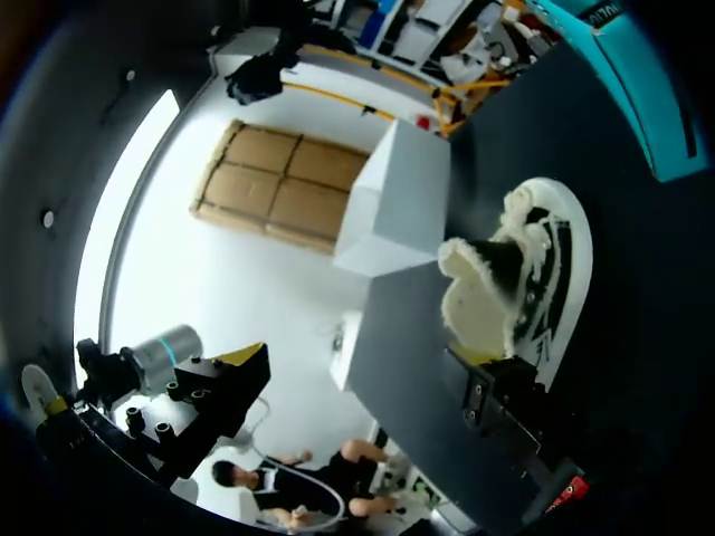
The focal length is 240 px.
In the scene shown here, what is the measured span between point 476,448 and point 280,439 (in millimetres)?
1778

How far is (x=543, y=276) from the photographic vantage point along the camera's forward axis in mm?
141

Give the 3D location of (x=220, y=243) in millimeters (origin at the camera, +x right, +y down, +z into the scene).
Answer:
(-930, -145, 1422)

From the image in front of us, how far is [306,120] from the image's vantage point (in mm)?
1671

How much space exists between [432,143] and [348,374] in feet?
2.35

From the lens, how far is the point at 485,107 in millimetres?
351

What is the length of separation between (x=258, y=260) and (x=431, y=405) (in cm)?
142.8

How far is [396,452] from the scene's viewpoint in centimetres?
127.3

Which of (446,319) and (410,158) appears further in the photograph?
(410,158)

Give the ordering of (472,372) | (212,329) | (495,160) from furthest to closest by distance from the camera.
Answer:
(212,329), (495,160), (472,372)

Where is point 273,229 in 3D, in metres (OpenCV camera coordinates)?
(-0.528, -0.224, 1.414)

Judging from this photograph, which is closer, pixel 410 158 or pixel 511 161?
pixel 511 161

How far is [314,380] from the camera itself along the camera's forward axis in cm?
149.4

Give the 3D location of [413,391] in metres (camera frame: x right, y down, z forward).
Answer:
(0.099, 0.222, 0.366)

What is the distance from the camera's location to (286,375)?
4.766 feet

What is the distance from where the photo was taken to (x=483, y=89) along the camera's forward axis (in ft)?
4.54

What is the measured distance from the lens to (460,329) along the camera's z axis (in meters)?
0.20

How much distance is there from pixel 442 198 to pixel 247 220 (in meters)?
1.29

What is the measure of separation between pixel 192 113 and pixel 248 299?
1.79 metres

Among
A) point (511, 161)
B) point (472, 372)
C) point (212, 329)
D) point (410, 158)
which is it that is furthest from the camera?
point (212, 329)

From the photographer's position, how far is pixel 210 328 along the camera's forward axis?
133.7 cm

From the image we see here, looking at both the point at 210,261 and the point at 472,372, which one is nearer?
the point at 472,372

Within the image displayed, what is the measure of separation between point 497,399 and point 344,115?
2165 mm
